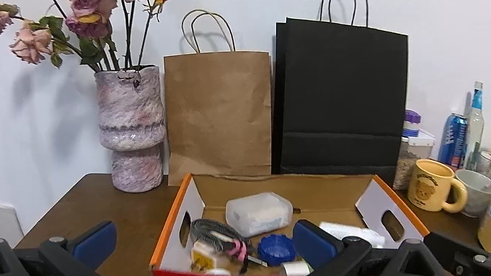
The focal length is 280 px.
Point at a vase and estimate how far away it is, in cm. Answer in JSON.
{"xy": [129, 98], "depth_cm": 47.3}
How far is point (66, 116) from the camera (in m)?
0.63
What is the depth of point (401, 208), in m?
0.33
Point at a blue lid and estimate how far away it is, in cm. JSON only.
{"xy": [275, 250], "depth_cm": 34.1}
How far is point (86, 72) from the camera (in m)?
0.59
